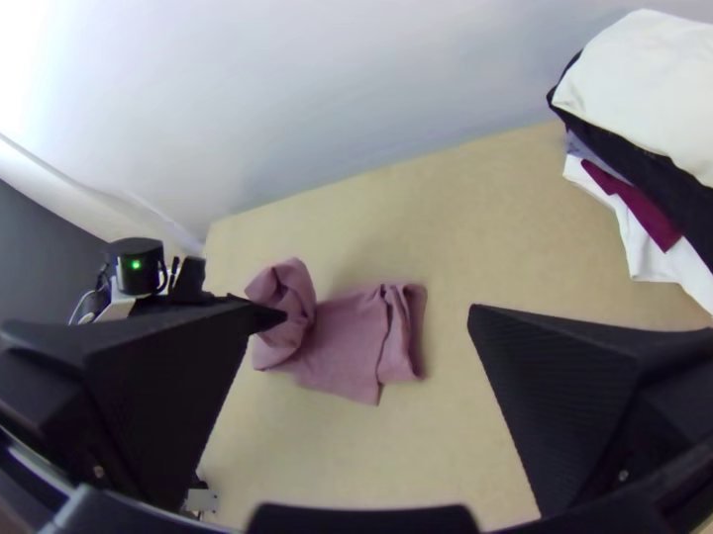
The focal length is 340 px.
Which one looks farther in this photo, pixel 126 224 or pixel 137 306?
pixel 126 224

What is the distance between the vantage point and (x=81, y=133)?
25.00 inches

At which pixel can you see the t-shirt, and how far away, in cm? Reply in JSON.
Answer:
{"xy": [345, 347], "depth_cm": 48.0}

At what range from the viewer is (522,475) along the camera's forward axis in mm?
277

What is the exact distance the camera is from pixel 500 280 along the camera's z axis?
37.5 cm

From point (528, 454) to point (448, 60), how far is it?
19.97 inches

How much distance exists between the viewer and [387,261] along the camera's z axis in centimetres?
48.9

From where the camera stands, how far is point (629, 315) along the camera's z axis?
0.865 feet

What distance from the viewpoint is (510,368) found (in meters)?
0.082

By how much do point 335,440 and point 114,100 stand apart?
78.2 centimetres

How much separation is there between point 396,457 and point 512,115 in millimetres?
554

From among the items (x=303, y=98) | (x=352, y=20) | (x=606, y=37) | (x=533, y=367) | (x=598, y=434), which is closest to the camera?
(x=598, y=434)

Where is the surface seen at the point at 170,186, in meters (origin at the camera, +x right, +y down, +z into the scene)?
(-0.550, -0.223, 0.876)

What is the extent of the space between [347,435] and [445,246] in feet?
0.949

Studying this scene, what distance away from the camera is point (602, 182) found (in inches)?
10.91

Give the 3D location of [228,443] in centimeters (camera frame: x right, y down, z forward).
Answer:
(-24.7, 35.0, 56.5)

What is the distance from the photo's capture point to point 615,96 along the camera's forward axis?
7.49 inches

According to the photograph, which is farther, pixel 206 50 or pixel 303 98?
pixel 303 98
